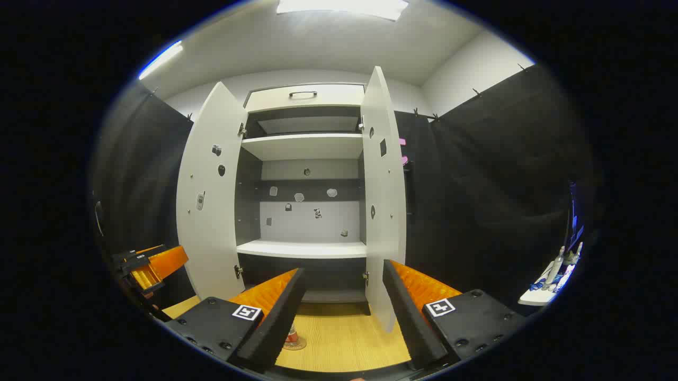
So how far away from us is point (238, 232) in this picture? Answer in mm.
560 mm
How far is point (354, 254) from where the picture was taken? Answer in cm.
51.0 cm
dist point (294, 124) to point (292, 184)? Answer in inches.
13.6 in
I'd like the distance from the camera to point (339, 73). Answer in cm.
162.3 cm
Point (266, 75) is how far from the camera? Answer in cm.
147.7 cm
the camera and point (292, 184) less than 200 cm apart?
yes
